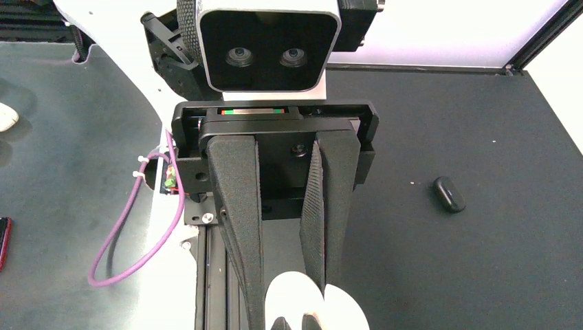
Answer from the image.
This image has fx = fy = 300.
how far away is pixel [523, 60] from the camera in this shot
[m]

0.738 meters

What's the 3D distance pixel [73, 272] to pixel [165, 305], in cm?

13.3 centimeters

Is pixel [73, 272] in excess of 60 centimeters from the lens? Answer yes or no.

no

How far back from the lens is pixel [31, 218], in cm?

42.1 centimeters

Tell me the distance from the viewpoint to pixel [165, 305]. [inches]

15.3 inches

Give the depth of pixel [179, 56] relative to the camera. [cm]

22.8 centimeters

